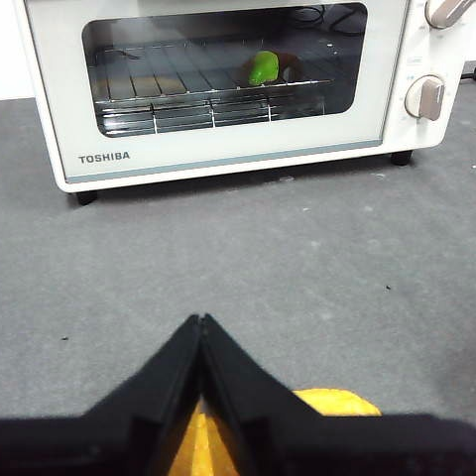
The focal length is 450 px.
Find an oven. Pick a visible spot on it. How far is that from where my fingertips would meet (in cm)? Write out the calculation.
Where the fingertips would meet: pixel (203, 346), depth ≈ 12.3 cm
Oven: pixel (235, 101), depth ≈ 37.7 cm
Forward = object depth - fingertip depth = 37.7 - 12.3 = 25.4 cm
Right of the fingertips ≈ 2.9 cm
Down from the fingertips ≈ -14.4 cm
Straight-line distance = √(forward² + right² + down²) = √(25.4² + 2.9² + (-14.4)²) = 29.3 cm
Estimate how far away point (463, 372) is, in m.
0.254
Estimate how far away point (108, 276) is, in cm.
33.4
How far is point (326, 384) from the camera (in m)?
0.251
